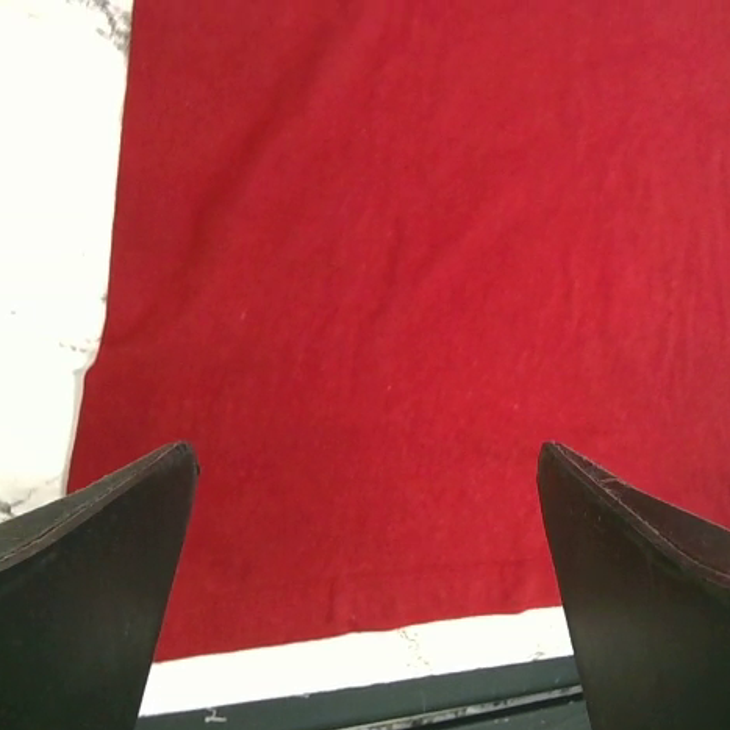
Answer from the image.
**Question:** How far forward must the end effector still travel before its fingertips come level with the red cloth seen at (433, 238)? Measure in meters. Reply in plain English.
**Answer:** The red cloth is 0.187 m ahead.

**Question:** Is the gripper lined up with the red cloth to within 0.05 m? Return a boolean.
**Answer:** false

